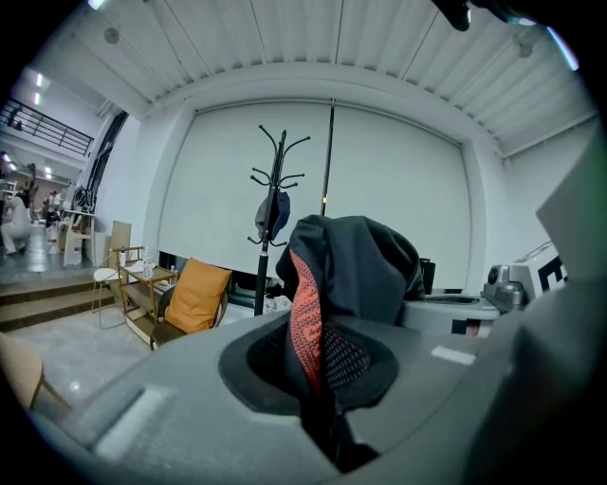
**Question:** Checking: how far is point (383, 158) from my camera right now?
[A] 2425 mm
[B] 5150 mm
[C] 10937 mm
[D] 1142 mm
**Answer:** D

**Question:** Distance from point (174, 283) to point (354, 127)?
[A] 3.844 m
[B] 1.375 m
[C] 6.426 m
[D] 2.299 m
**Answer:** D

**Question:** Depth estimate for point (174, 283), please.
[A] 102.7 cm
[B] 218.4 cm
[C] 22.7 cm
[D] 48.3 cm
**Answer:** A

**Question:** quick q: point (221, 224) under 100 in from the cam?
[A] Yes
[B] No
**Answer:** A

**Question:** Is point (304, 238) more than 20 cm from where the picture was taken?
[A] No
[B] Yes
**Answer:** A

